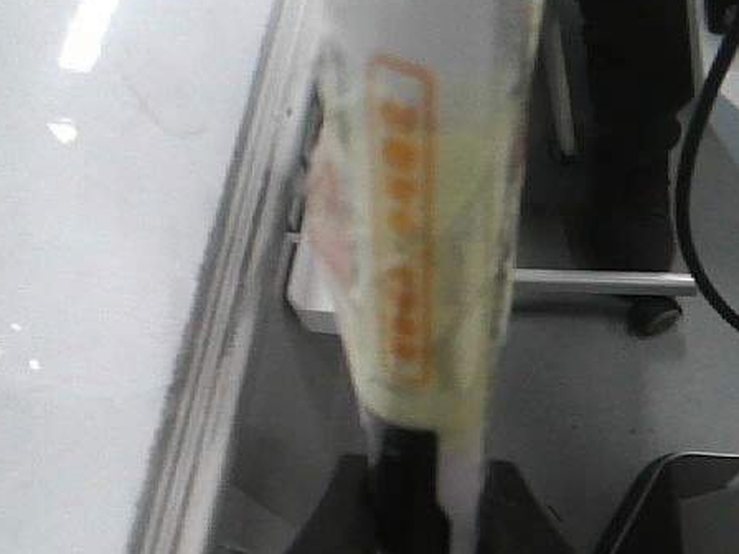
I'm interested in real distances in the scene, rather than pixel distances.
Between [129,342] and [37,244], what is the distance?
33 mm

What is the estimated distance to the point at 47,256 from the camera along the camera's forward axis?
8.41 inches

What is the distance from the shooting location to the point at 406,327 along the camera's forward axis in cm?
7.4

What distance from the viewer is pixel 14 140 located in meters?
0.216

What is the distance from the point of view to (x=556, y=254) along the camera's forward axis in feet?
3.640

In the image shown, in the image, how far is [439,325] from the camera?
0.074 m

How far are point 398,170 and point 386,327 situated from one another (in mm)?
15

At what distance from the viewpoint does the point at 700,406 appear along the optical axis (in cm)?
100.3

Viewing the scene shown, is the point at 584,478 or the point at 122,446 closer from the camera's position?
the point at 122,446

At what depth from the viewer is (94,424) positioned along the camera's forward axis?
20.8cm

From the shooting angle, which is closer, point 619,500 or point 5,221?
point 5,221

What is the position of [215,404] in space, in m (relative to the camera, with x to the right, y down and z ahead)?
(-0.041, 0.034, 0.219)

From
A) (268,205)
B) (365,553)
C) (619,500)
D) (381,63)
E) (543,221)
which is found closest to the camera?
(381,63)

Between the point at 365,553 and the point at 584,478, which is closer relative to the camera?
the point at 365,553

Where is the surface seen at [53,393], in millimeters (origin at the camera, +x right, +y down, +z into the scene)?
(-77, 28, 206)

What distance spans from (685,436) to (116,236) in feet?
3.006

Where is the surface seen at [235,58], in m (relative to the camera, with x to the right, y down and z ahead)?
(-0.042, -0.069, 0.261)

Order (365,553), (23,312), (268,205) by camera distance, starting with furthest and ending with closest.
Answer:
(268,205)
(23,312)
(365,553)

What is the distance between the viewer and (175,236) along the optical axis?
0.764 feet

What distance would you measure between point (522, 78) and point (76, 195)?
172mm

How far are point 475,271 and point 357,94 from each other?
0.060 ft

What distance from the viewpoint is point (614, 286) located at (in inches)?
41.09

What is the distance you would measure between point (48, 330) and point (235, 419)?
51mm
